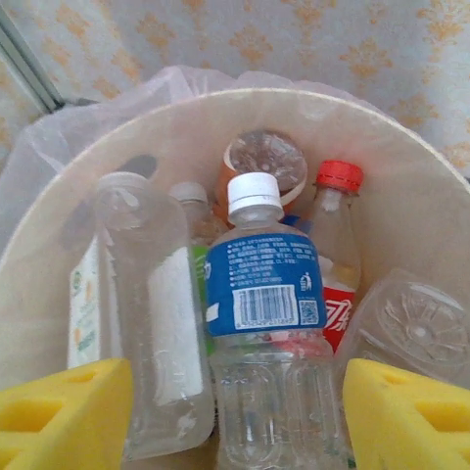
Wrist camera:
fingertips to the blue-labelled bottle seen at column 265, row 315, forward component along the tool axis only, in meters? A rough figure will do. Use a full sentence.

Along where the gripper points, the separation between its tips and the blue-labelled bottle seen at column 265, row 315 is 0.07 meters.

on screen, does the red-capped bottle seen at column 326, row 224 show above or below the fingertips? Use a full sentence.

In the picture, the red-capped bottle seen at column 326, row 224 is above the fingertips.

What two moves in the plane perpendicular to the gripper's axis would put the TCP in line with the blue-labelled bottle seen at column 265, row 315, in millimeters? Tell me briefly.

Go 12 millimeters right and 40 millimeters down.

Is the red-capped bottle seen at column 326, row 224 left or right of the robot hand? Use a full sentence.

Aligning the TCP with the red-capped bottle seen at column 326, row 224 requires a shift to the right.

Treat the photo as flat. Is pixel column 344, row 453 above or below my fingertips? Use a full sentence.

Pixel column 344, row 453 appears below the fingertips in the photo.

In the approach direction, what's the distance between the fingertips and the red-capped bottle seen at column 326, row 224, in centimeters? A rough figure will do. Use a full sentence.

Along the tool axis, the red-capped bottle seen at column 326, row 224 sits beyond the tool tip by 16 centimeters.

